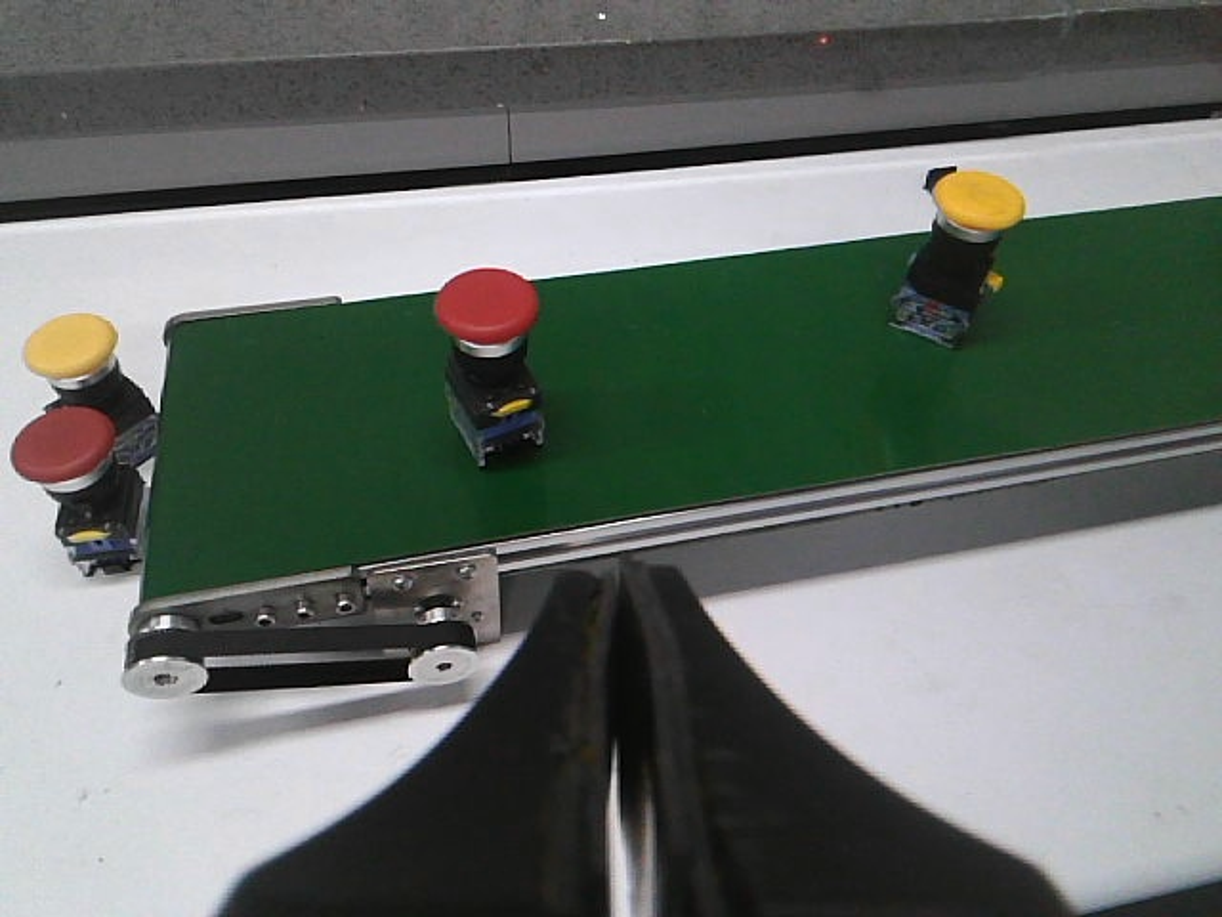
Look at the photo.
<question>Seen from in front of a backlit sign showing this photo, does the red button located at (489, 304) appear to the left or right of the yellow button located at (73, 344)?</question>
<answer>right</answer>
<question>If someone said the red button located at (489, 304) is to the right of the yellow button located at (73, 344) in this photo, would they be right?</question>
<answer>yes</answer>
